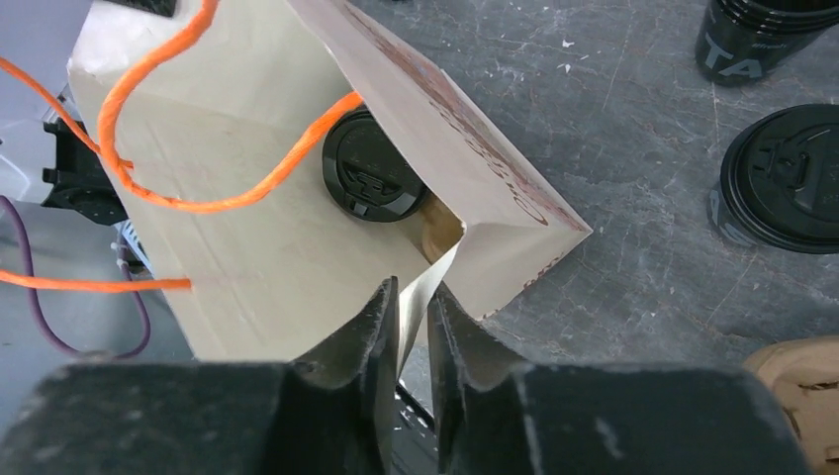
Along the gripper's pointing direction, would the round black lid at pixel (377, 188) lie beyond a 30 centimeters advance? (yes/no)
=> no
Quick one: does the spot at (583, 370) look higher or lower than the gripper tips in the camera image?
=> lower
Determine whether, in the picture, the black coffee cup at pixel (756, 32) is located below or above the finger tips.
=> above
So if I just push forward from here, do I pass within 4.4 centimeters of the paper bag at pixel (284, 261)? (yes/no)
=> no
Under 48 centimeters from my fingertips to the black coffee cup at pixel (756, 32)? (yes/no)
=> yes
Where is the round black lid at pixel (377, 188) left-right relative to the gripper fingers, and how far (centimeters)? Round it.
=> left by 3 centimeters
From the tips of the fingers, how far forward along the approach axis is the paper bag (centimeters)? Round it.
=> 6 centimeters
